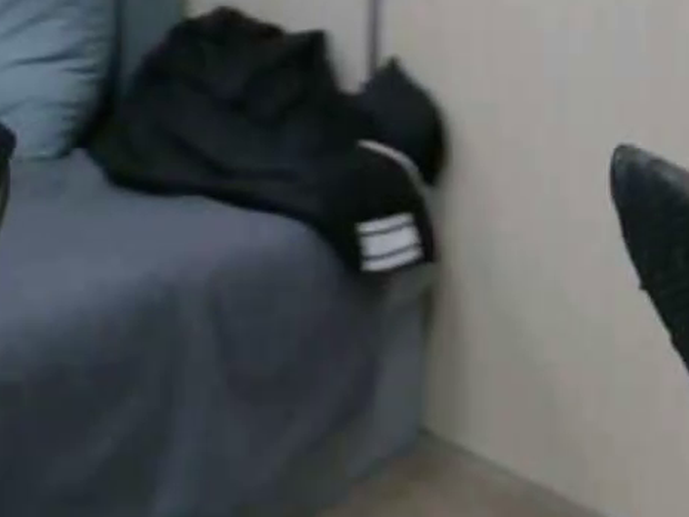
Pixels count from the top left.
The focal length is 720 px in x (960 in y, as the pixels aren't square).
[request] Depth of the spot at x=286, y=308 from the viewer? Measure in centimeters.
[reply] 78 cm
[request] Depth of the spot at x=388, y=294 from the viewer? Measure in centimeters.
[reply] 93 cm
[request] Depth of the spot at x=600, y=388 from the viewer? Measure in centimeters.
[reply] 93 cm
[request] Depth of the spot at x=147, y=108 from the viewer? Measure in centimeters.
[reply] 107 cm
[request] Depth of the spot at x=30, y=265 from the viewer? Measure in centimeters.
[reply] 65 cm
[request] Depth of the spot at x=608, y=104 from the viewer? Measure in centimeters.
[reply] 87 cm
